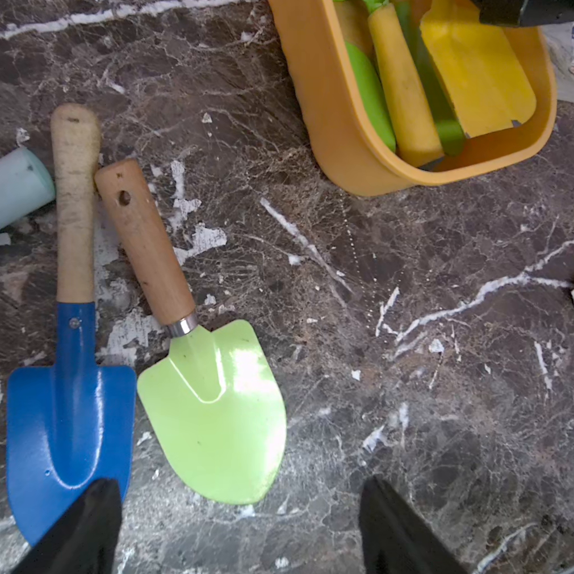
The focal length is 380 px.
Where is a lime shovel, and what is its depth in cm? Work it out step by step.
Pixel: (212, 396)
Opposite edges: (110, 166), (256, 501)
Apparent span = √((256 − 110)² + (501 − 166)²) = 365 px
Real span ≈ 19.0 cm
Distance from the camera = focal length × real span ÷ apparent span = 380 × 19.0 ÷ 365 = 19.8 cm
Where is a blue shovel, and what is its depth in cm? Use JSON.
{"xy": [71, 401], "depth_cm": 19.2}
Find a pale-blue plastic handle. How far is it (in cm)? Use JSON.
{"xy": [11, 188], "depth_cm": 17.2}
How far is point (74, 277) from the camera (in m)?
0.188
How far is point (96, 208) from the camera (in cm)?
21.1
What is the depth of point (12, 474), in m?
0.186
